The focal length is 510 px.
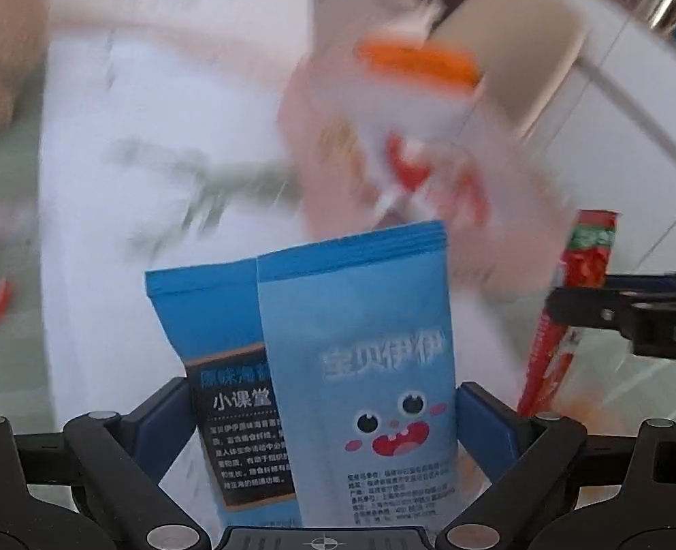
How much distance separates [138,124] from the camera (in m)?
0.376

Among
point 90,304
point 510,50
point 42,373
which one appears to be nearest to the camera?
point 42,373

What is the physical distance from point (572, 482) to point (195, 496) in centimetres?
18.8

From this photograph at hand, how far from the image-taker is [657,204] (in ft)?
3.309

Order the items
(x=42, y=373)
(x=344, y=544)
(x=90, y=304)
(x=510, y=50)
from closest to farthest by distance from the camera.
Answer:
(x=344, y=544) → (x=42, y=373) → (x=90, y=304) → (x=510, y=50)

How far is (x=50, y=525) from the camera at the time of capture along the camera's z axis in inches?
2.22

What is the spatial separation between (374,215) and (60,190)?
212 millimetres

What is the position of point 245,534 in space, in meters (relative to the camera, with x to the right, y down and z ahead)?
(-0.012, 0.035, 0.062)

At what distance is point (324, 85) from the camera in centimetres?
41.6

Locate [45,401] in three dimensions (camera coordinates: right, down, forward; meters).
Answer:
(-0.146, 0.064, 0.220)

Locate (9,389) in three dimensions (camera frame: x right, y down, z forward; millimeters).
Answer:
(-165, 59, 215)

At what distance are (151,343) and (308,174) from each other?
0.175 meters

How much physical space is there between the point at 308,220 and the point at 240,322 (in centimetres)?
24.8

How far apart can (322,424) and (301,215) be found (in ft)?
0.836

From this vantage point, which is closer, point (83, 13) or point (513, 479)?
point (513, 479)

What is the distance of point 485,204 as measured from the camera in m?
0.446

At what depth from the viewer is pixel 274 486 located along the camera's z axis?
128mm

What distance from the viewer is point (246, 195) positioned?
1.189ft

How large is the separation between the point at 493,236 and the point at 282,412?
240mm

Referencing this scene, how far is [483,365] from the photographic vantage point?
1.090 ft

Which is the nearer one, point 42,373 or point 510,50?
point 42,373

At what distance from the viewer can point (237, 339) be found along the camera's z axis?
0.122m

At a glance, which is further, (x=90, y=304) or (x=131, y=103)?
(x=131, y=103)
